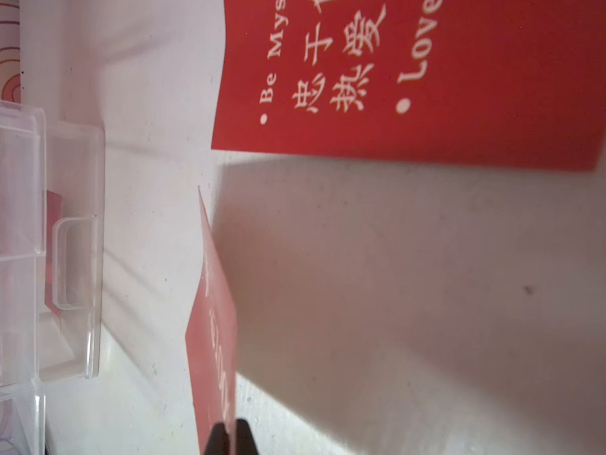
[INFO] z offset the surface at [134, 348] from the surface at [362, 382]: 0.123 m.
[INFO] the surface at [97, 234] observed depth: 0.286 m.
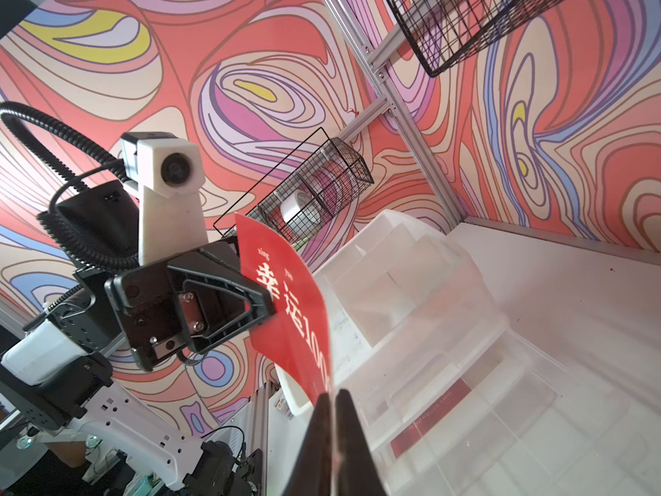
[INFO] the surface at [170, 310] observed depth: 0.206 m.
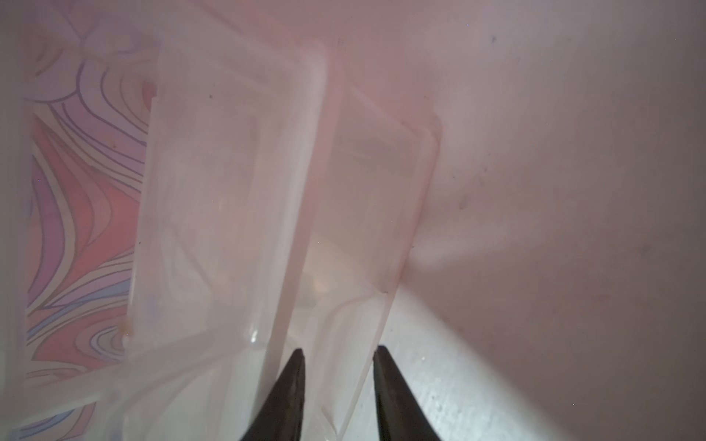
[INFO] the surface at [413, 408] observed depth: 0.065 m.
